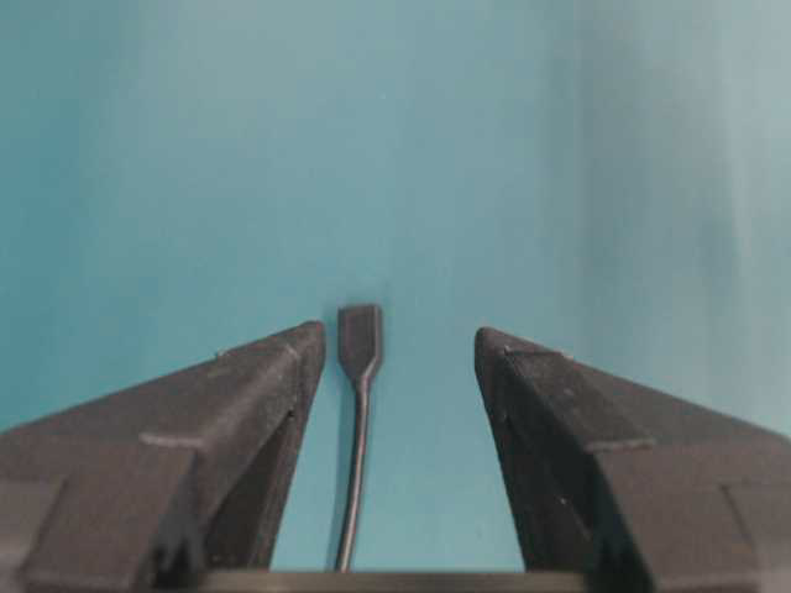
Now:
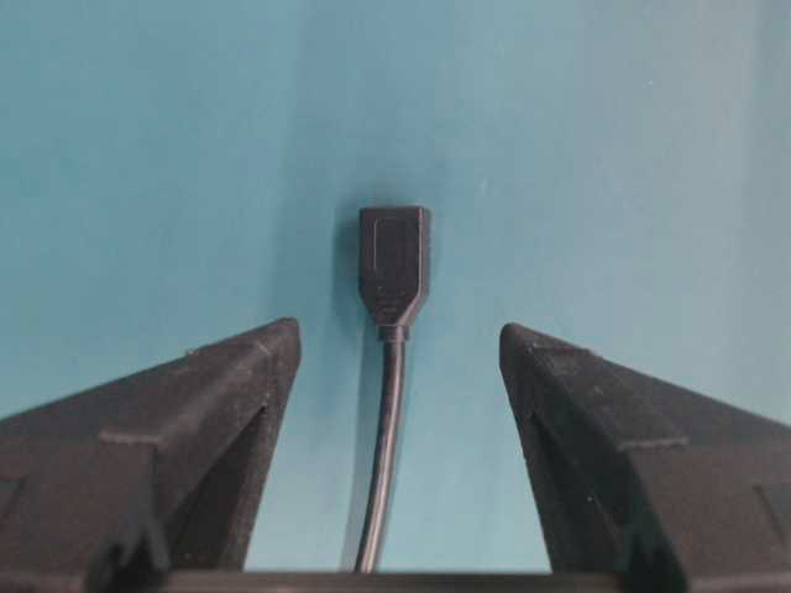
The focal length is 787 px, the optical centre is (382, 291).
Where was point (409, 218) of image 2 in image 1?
[369, 311]
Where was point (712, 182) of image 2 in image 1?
[570, 287]
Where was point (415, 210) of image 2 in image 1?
[373, 307]
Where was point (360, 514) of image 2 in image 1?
[339, 526]
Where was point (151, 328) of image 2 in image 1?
hidden
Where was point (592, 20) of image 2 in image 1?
[483, 191]
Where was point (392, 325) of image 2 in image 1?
[360, 377]
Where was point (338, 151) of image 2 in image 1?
[321, 274]
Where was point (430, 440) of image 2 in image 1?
[389, 468]
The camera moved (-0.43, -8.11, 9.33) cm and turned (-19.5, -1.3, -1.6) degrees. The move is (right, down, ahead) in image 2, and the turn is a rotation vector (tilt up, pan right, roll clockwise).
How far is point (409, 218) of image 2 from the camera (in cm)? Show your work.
Match in image 1: (369, 311)
Lens distortion: small
Without the rotation = (369, 311) rotated by (19.5, 1.3, 1.6) degrees = (390, 35)
Parallax in y = 35 - 218 = -183 px
Pixels from centre = 35 - 291 = -256 px
Depth = (focal length * move down - pixels from centre * move ahead) / parallax = (787 * (-8.11) - (-256) * 9.33) / (-183) = (-6382.57 - (-2388.48)) / (-183) = -3994.09 / (-183) = 21.8 cm
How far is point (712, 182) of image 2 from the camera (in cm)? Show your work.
Match in image 1: (570, 287)
Lens distortion: small
Without the rotation = (570, 287) rotated by (19.5, 1.3, 1.6) degrees = (605, 13)
Parallax in y = 13 - 182 = -169 px
Pixels from centre = 13 - 291 = -278 px
Depth = (focal length * move down - pixels from centre * move ahead) / parallax = (787 * (-8.11) - (-278) * 9.33) / (-169) = (-6382.57 - (-2593.74)) / (-169) = -3788.83 / (-169) = 22.4 cm
